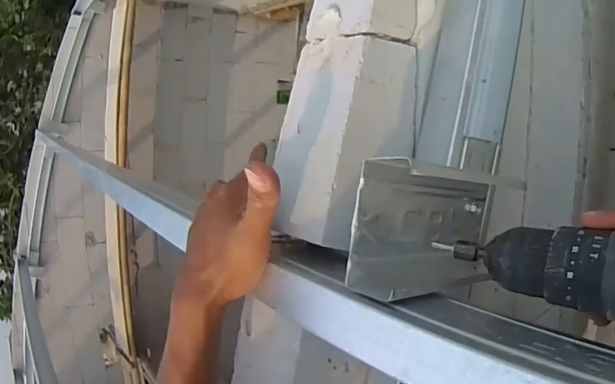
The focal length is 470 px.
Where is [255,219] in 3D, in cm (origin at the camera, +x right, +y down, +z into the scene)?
(-3.2, 1.7, 28.4)

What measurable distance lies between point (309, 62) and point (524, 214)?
0.997 feet

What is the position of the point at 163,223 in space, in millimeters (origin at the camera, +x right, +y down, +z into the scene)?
(-156, 33, 487)

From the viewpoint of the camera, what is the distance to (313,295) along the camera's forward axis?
0.912 ft

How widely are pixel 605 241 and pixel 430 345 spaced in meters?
0.111

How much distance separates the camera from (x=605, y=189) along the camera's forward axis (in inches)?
26.03

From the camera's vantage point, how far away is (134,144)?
291.6 cm

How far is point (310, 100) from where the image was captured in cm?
34.6

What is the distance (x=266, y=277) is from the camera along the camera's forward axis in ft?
1.035

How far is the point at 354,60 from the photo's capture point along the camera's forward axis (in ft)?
1.038

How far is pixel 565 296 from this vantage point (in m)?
0.220

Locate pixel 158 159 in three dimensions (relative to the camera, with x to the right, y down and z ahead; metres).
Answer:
(-1.009, -0.212, 3.025)

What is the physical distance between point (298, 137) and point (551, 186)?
1.181 ft

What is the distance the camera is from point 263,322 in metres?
0.345

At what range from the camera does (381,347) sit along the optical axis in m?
0.229
